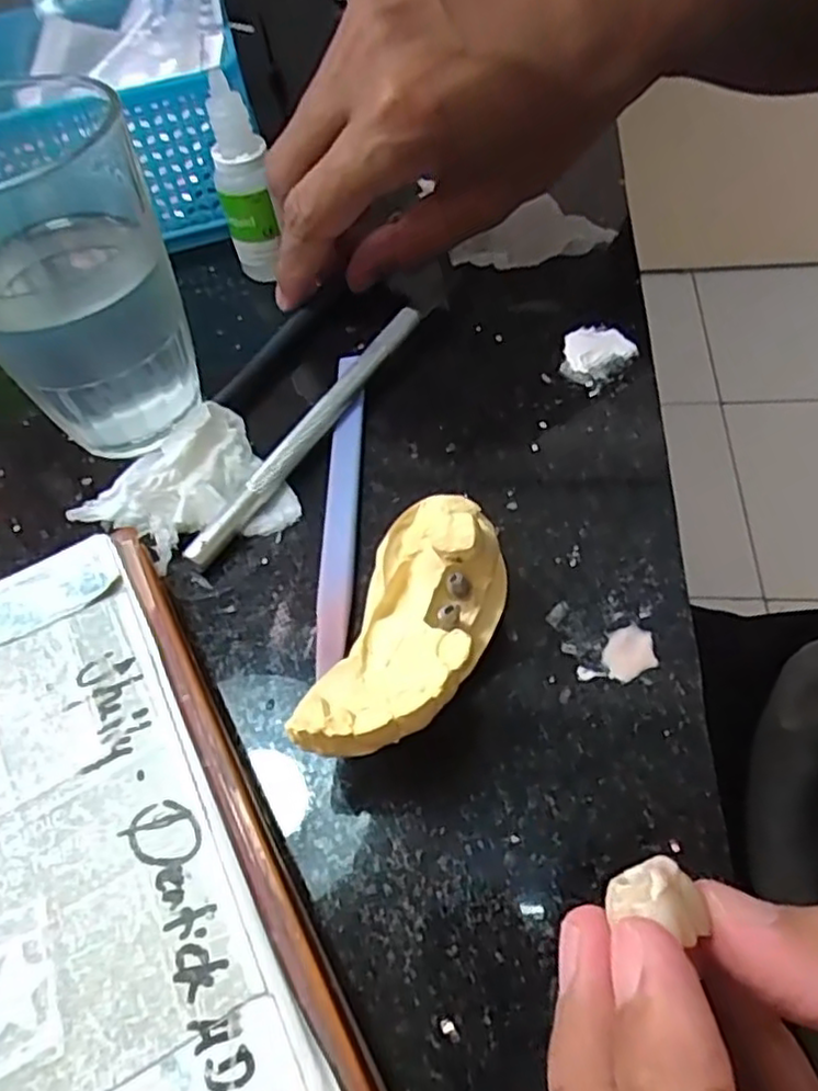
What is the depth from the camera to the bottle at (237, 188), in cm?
27.7
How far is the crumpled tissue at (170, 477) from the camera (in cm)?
22.1
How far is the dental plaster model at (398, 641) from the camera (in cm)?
17.5
